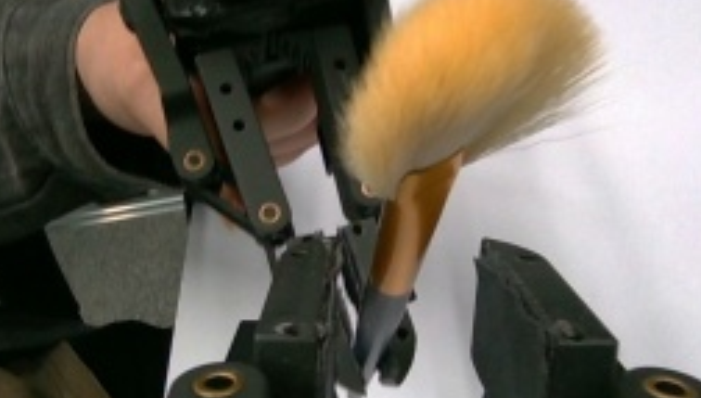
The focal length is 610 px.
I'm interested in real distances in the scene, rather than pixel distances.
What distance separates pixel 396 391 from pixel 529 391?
18.6 centimetres

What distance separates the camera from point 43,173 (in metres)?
0.285

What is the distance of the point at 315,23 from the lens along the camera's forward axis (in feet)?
0.527

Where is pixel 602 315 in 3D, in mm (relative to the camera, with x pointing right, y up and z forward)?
(109, -51, 260)

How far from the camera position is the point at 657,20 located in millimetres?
392

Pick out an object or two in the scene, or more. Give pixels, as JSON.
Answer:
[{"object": "brush", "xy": [454, 87]}]

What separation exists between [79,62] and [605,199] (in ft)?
0.814

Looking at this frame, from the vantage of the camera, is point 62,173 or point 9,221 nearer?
point 62,173

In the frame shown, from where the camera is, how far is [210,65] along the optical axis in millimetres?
159

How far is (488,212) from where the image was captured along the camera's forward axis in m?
0.311

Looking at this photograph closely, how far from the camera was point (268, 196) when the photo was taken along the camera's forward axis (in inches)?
6.27

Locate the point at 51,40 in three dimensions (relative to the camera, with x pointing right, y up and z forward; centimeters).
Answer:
(-11.9, 6.3, 24.4)

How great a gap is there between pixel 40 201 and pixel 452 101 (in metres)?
0.272

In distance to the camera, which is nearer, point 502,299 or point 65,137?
point 502,299

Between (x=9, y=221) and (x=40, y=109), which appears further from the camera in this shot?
(x=9, y=221)

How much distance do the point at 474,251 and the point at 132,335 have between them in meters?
0.255

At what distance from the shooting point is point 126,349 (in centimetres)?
40.7

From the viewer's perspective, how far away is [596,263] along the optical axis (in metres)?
0.279
